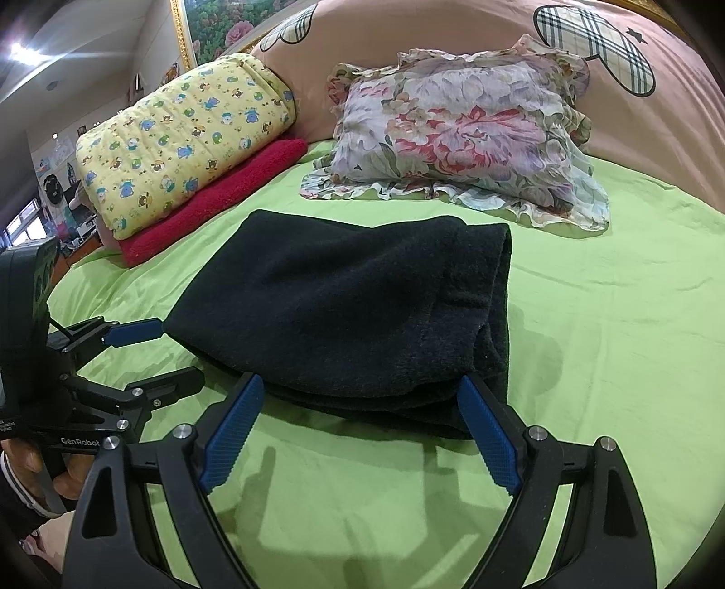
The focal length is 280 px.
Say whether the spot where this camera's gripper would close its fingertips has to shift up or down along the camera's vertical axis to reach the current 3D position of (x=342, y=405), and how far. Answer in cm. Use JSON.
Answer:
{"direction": "down", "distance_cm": 2.2}

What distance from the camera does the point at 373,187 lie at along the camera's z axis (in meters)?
0.371

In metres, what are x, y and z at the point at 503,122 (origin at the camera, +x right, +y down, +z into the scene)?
(0.175, -0.214, 0.257)

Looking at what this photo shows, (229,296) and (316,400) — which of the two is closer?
(316,400)

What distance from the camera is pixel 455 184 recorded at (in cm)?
32.2

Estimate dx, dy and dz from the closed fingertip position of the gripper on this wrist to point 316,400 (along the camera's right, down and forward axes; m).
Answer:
(-0.026, 0.022, 0.024)

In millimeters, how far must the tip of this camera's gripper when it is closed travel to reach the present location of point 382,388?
12

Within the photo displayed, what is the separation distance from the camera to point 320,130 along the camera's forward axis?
1.787 feet

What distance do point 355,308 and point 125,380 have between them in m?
0.274

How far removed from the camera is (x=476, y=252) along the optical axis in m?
0.141

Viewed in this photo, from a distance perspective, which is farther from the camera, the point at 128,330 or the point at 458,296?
the point at 128,330

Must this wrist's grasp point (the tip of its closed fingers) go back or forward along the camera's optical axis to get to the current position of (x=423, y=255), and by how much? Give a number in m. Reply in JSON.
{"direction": "forward", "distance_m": 0.021}

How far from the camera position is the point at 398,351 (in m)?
0.138

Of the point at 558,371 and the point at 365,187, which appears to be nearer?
the point at 558,371

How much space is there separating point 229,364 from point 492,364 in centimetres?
15.4

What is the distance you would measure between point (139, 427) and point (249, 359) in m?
0.082

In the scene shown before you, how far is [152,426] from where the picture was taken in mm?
177

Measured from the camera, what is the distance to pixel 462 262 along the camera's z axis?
143 millimetres

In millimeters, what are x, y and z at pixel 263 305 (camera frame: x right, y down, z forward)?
(-66, 5, 185)

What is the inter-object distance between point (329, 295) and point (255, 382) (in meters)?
0.072

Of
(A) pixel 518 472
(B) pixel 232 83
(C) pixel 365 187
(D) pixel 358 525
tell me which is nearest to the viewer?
(A) pixel 518 472

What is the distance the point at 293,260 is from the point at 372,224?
0.484 ft

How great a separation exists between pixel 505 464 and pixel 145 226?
0.611 meters

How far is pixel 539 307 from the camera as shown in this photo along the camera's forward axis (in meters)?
0.189

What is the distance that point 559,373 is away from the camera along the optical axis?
0.479ft

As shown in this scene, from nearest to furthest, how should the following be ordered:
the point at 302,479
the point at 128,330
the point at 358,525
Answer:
1. the point at 358,525
2. the point at 302,479
3. the point at 128,330

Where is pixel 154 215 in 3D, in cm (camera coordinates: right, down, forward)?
(-39.4, -15.9, 41.4)
